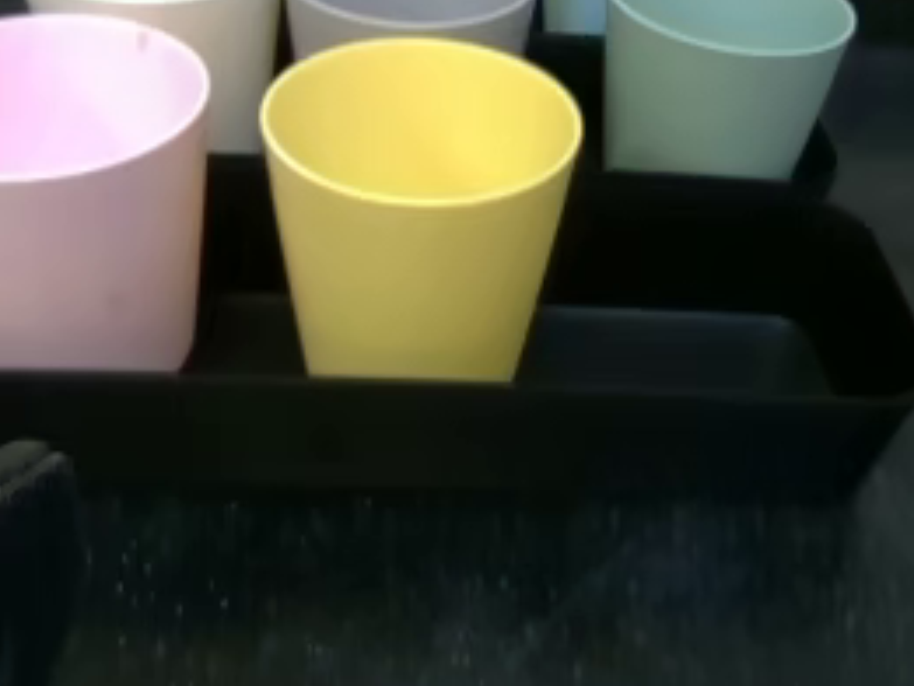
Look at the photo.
### will need to grip the yellow cup at (425, 131), how wide is it
A: 0.064 meters B: 0.136 meters
A

### What distance is the pink cup at (29, 117) from the camera at?
A: 0.139 meters B: 0.296 meters
B

### Find the distance between the yellow cup at (425, 131) and the pink cup at (29, 117).
A: 0.053 meters B: 0.103 meters C: 0.027 meters
B

